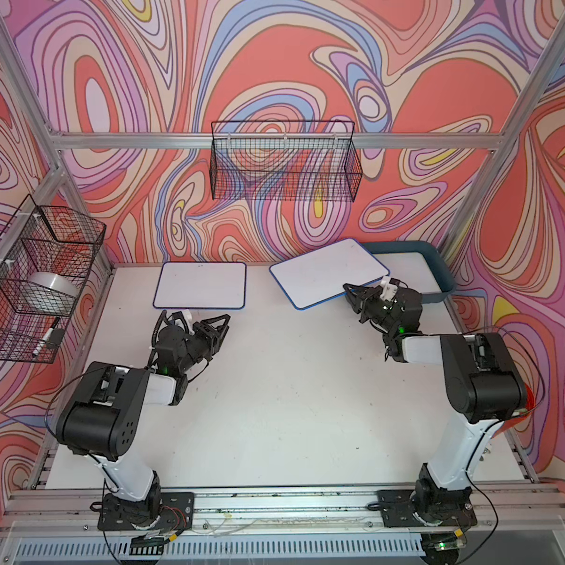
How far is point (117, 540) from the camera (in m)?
0.718
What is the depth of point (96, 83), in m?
0.822
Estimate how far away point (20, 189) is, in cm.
81.8
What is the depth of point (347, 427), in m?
0.873
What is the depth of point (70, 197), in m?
1.023
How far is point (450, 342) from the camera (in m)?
0.561
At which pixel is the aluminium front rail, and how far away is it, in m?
(28, 514), 0.759 m
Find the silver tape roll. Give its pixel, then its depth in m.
(55, 293), 0.707 m
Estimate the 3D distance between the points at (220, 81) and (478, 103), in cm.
63.9
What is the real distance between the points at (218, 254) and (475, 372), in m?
0.893
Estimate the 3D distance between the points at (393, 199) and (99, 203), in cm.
91.3
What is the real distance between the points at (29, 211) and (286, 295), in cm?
66.4
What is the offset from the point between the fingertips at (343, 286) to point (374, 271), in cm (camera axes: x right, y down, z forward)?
10.9, -4.6, 6.7
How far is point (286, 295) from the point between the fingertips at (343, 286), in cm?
16.0
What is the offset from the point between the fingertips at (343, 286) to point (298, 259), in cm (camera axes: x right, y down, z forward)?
-10.9, -8.7, 11.2
